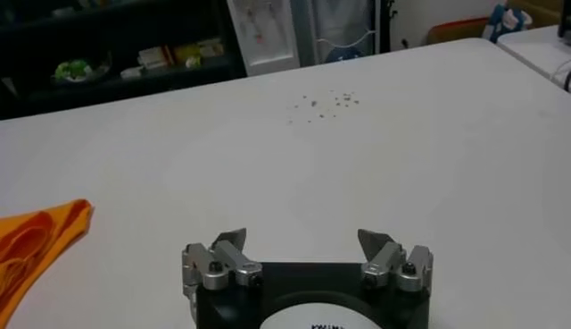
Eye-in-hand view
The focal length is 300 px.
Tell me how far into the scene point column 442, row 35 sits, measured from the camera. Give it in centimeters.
Depth: 176.5 cm.
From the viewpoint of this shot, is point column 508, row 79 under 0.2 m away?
no
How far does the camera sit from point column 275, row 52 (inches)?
Maybe 61.2 in.
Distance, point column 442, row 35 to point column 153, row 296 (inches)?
~80.3 in
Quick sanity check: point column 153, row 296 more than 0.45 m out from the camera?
no
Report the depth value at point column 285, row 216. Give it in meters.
That's 0.321 m.
